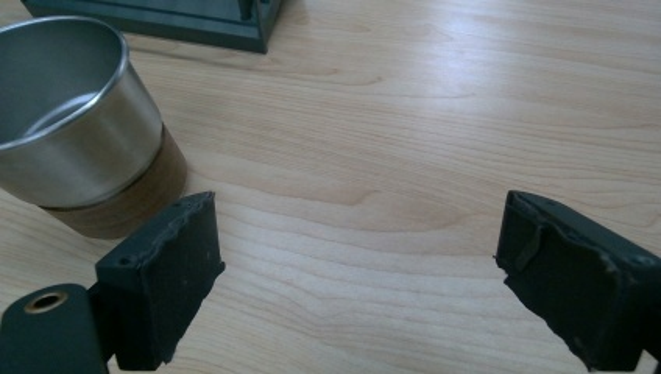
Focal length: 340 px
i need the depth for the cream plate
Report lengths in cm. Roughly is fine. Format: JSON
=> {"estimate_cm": null}
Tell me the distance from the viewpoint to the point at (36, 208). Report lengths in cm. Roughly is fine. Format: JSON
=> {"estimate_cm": 19}
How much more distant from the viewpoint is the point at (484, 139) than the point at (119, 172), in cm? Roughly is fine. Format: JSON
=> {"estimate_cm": 7}
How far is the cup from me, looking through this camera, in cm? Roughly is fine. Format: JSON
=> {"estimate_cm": 12}
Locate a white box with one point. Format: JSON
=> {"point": null}
